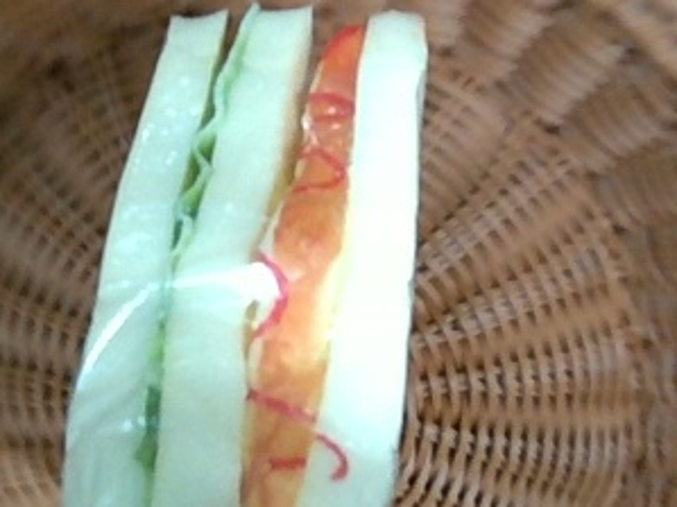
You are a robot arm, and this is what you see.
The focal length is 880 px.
What distance is the basket seen at column 641, row 308 from the camera at in millimetres? 247 mm
How far do you reckon the surface at column 553, row 449 is from the basket seen at column 641, row 308 in millimetres? 48 mm
Quick check: how far is the sandwich seen at column 254, row 356 from the surface at column 650, row 127 in millimetres? 140 mm
